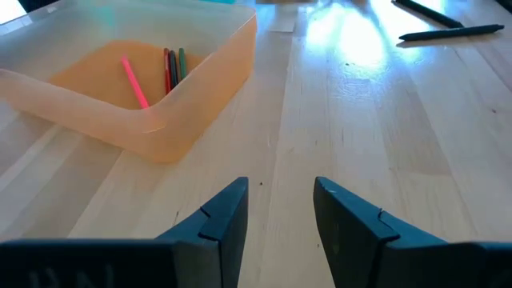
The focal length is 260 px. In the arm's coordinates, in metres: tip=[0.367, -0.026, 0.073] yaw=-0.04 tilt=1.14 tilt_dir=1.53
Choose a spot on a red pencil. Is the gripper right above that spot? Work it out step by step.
Red pencil: pixel (166, 50)
Where the gripper would land: (276, 265)
Error right in the picture: about -0.136 m
Error up in the picture: about 0.279 m
Picture right, in the arm's axes = (cos(yaw), sin(yaw)) = (cos(-0.04), sin(-0.04)) = (0.999, -0.040)
Picture up, in the arm's axes = (-sin(yaw), cos(yaw)) = (0.040, 0.999)
Move = error right * picture right + error up * picture up = -0.136 * (0.999, -0.040) + 0.279 * (0.040, 0.999) = (-0.125, 0.284) m
Target = tip + move = (0.367, -0.026) + (-0.125, 0.284) = (0.242, 0.258) m
Distance to move = sqrt((-0.125)^2 + 0.284^2) = 0.310 m
Lined up (within 0.02 m)? 0.310 >= 0.02, so no
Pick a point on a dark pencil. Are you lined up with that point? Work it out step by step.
Dark pencil: pixel (456, 32)
Where the gripper would land: (276, 265)
Error right in the picture: about 0.260 m
Error up in the picture: about 0.293 m
Picture right, in the arm's axes = (cos(yaw), sin(yaw)) = (cos(-0.04), sin(-0.04)) = (0.999, -0.040)
Picture up, in the arm's axes = (-sin(yaw), cos(yaw)) = (0.040, 0.999)
Move = error right * picture right + error up * picture up = 0.260 * (0.999, -0.040) + 0.293 * (0.040, 0.999) = (0.271, 0.282) m
Target = tip + move = (0.367, -0.026) + (0.271, 0.282) = (0.638, 0.256) m
Distance to move = sqrt(0.271^2 + 0.282^2) = 0.391 m
Lined up (within 0.02 m)? 0.391 >= 0.02, so no
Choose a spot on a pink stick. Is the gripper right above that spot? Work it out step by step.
Pink stick: pixel (138, 90)
Where the gripper would land: (276, 265)
Error right in the picture: about -0.149 m
Error up in the picture: about 0.191 m
Picture right, in the arm's axes = (cos(yaw), sin(yaw)) = (cos(-0.04), sin(-0.04)) = (0.999, -0.040)
Picture up, in the arm's axes = (-sin(yaw), cos(yaw)) = (0.040, 0.999)
Move = error right * picture right + error up * picture up = -0.149 * (0.999, -0.040) + 0.191 * (0.040, 0.999) = (-0.141, 0.197) m
Target = tip + move = (0.367, -0.026) + (-0.141, 0.197) = (0.226, 0.171) m
Distance to move = sqrt((-0.141)^2 + 0.197^2) = 0.242 m
Lined up (within 0.02 m)? 0.242 >= 0.02, so no
